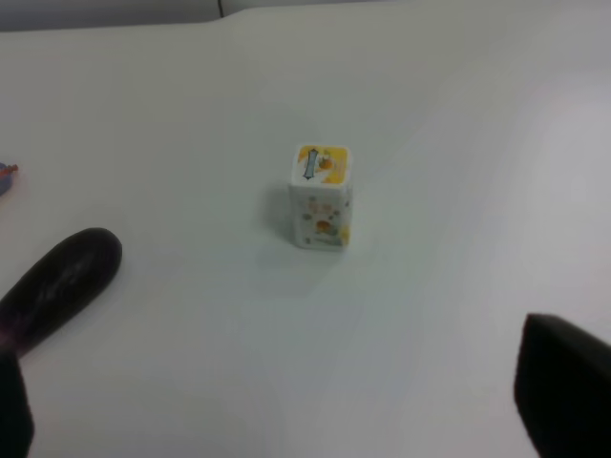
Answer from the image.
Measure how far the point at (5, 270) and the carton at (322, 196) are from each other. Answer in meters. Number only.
0.250
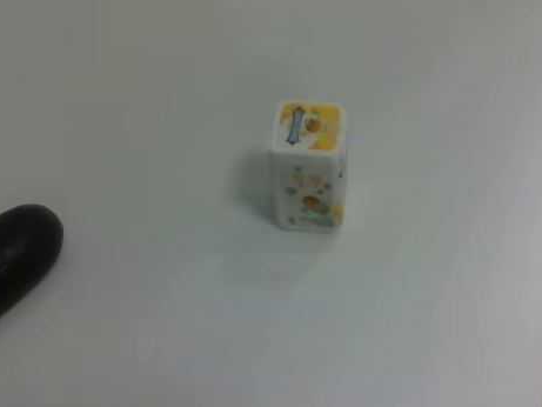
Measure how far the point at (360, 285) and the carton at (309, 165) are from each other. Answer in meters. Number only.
0.083
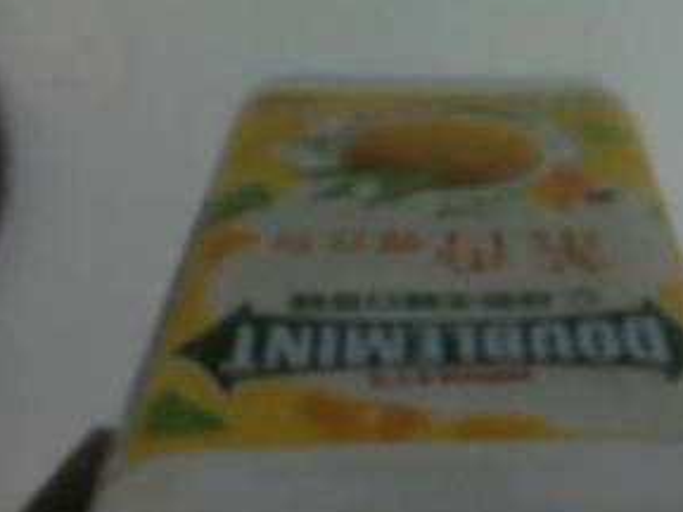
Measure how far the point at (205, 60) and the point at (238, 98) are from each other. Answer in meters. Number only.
0.009
